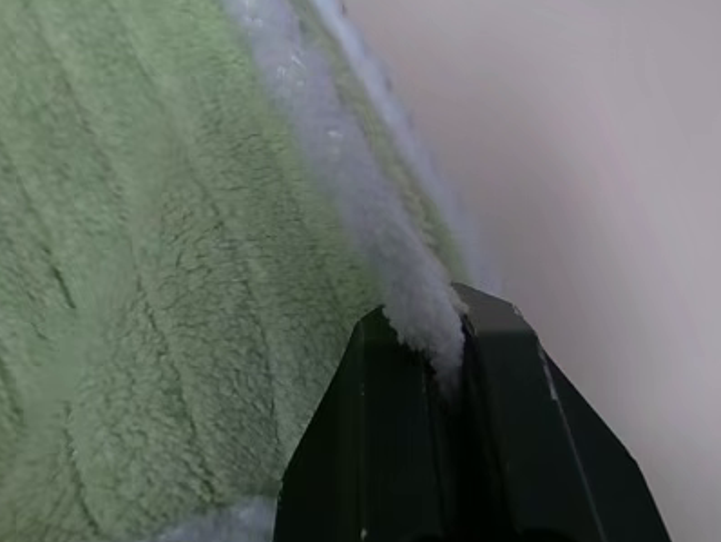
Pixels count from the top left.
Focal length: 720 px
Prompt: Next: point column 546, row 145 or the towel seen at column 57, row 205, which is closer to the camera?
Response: towel seen at column 57, row 205

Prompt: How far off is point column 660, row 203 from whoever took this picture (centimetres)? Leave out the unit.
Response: 15.8

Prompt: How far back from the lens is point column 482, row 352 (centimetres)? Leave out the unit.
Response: 7.0

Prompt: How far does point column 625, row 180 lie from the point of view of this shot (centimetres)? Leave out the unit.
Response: 15.7

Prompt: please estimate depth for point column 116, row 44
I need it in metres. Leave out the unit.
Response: 0.114

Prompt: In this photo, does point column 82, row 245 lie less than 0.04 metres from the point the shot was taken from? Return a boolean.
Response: False

